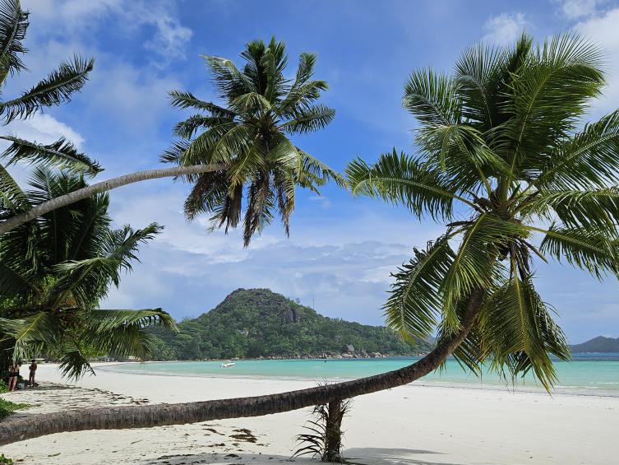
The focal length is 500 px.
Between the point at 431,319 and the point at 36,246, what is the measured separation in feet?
27.4

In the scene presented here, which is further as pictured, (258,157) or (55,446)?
(258,157)

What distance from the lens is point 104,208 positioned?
11.1m

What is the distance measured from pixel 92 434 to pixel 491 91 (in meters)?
9.97

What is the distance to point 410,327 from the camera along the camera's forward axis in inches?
252

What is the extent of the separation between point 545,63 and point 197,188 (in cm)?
1107

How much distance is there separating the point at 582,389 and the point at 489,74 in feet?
70.9

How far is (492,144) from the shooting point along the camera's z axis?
24.6 feet

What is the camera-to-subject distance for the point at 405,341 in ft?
20.7

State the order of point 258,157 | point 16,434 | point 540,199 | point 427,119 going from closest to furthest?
point 16,434 < point 540,199 < point 427,119 < point 258,157

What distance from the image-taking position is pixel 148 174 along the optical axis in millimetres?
11431

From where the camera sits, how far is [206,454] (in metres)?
7.79

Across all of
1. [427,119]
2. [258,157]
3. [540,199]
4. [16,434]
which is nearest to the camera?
[16,434]

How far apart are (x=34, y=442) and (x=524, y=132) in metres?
10.2

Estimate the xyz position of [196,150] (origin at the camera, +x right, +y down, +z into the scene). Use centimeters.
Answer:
(-292, -213, 1349)

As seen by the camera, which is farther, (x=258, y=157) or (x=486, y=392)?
(x=486, y=392)

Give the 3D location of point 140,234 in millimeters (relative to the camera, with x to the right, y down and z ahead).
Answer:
(-3370, 52, 10329)

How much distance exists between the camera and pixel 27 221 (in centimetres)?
1029

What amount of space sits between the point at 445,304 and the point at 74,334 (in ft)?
23.4

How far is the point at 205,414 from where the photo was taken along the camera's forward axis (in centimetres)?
650

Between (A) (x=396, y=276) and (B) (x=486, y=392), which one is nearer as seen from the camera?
(A) (x=396, y=276)

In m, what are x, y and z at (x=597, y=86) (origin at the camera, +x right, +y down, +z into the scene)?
(4.11, -2.08, 6.99)

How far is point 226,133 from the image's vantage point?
42.9ft
